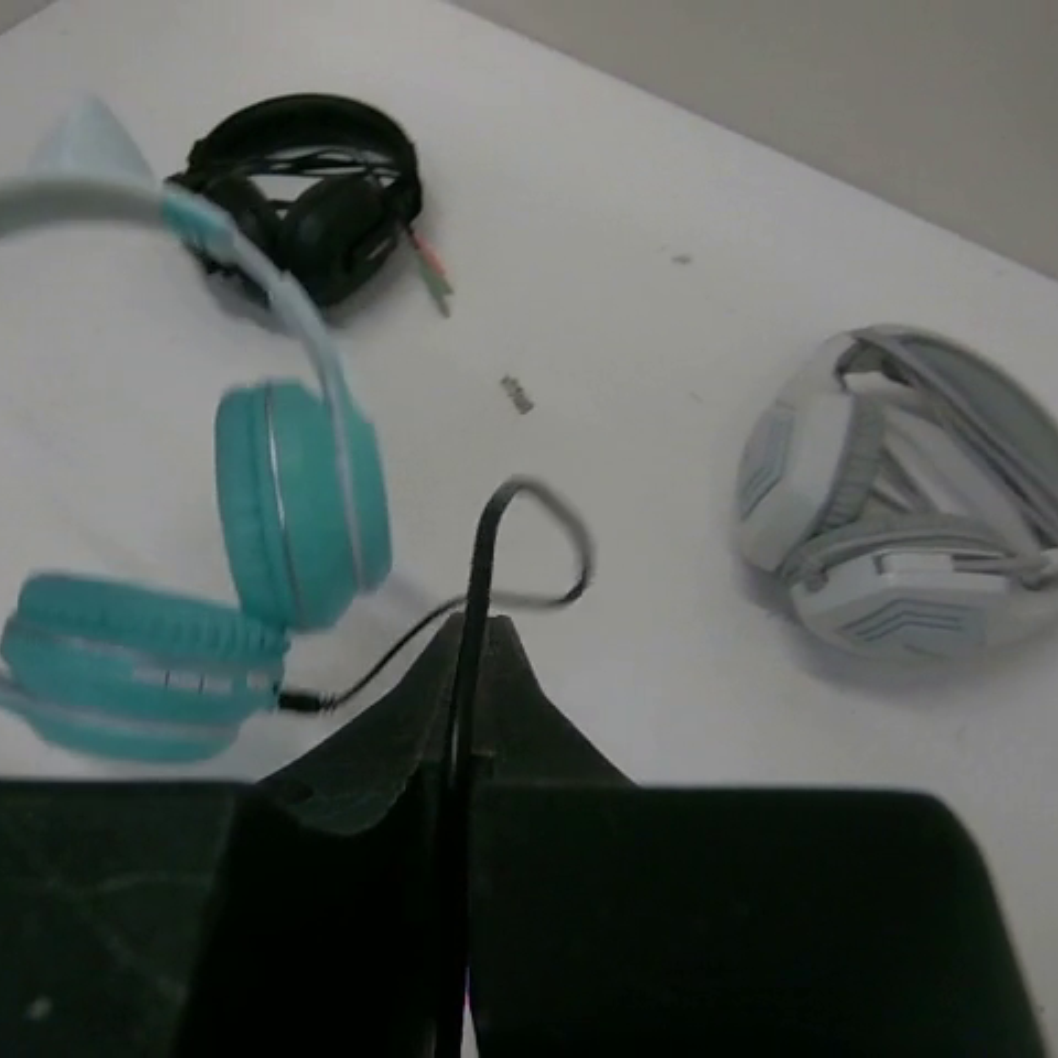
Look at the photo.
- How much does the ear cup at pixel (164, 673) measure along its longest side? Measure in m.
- Approximately 0.084 m
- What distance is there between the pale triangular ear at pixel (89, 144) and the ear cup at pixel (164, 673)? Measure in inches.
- Approximately 7.3 in
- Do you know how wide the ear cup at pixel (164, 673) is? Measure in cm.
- Approximately 5.1 cm
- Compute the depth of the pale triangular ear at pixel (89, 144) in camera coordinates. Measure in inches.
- Approximately 11.7 in
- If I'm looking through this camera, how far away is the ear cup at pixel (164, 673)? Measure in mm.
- Approximately 261 mm
